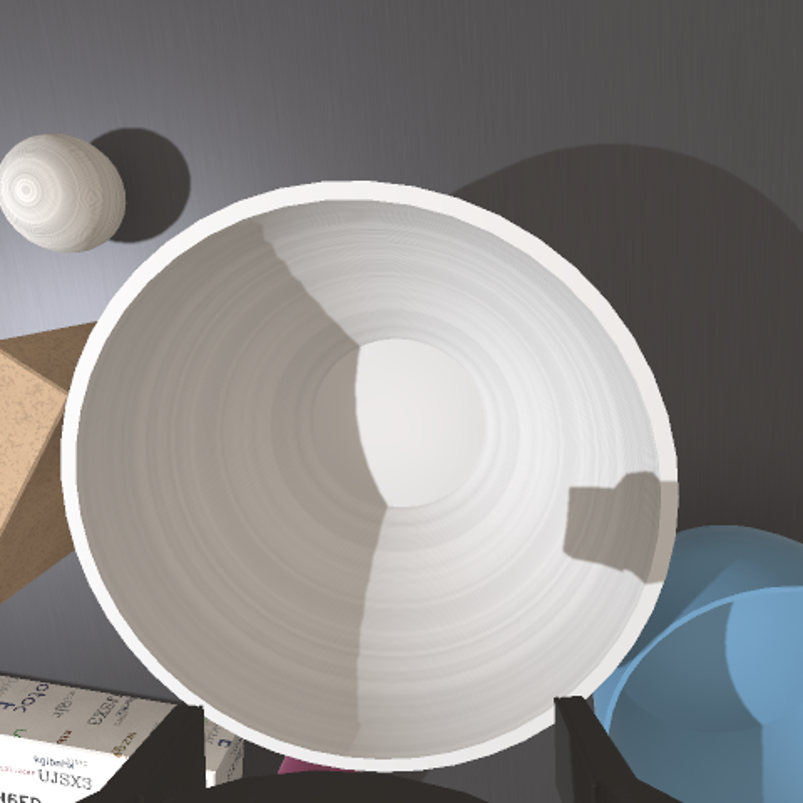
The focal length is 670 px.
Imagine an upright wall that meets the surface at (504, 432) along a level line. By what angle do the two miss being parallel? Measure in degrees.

42

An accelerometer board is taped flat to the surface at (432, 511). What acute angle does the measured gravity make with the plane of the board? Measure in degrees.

44

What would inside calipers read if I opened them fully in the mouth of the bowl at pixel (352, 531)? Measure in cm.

15.5

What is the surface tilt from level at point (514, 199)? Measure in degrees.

0

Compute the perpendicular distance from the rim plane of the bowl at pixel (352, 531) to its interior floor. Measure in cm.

8.2

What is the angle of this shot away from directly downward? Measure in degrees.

15

